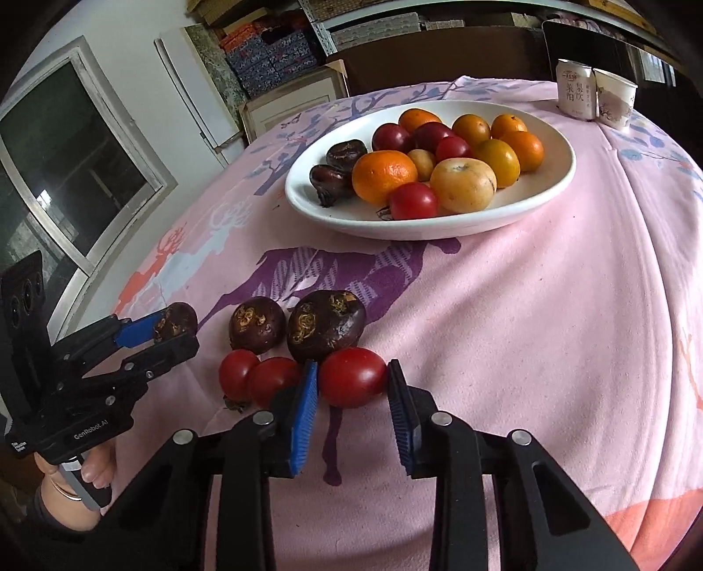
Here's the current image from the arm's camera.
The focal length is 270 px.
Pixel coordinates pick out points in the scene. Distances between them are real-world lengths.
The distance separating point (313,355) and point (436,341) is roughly 2.5 inches.
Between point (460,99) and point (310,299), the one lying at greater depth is point (460,99).
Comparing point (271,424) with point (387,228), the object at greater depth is point (387,228).
